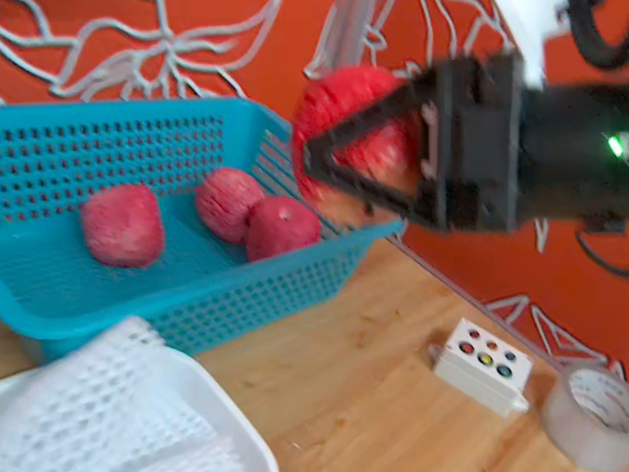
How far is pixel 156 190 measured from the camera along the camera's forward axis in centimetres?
62.7

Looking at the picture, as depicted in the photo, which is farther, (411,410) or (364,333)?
(364,333)

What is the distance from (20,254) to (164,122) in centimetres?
18.8

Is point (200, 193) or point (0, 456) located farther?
point (200, 193)

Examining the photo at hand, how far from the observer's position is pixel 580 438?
46.4cm

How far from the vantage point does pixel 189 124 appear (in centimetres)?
63.4

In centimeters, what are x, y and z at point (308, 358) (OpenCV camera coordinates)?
(-0.3, 10.8, 50.9)

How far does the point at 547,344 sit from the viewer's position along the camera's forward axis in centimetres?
67.6

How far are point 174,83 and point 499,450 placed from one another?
0.500 metres

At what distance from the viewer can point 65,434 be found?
29.1cm

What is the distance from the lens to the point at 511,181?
0.212 m

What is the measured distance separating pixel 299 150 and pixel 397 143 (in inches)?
1.91

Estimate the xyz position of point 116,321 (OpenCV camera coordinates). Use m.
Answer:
(-0.118, 0.050, 0.346)

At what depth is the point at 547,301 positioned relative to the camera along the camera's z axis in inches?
26.25

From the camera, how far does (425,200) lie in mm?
241

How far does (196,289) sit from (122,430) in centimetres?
10.5

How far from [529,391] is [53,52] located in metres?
0.546

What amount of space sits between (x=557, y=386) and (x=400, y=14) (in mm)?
487

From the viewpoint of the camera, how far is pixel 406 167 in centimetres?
25.0

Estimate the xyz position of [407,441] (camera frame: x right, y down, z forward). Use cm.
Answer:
(8.2, 16.6, 45.3)

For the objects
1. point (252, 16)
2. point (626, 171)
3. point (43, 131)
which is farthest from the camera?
point (252, 16)

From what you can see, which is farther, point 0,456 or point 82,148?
point 82,148

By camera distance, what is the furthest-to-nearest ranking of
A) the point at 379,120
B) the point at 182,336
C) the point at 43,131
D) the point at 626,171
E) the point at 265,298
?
the point at 43,131 → the point at 265,298 → the point at 182,336 → the point at 379,120 → the point at 626,171
